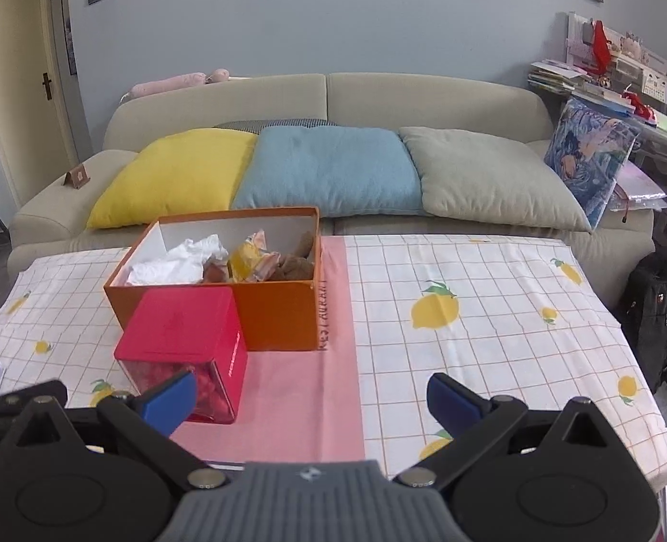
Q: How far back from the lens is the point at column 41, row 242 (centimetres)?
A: 80.5 cm
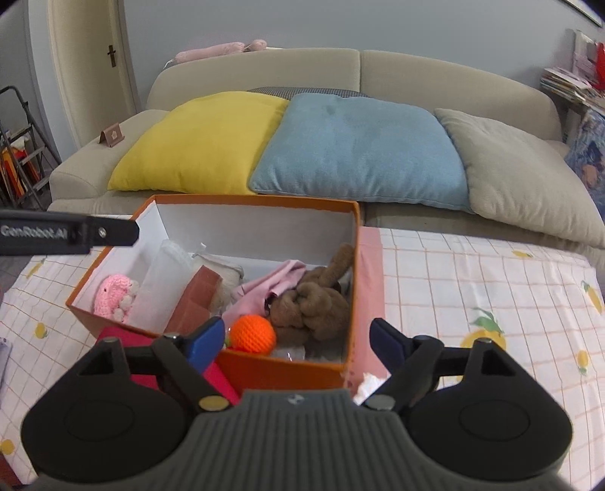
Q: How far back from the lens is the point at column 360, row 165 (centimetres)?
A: 46.0 cm
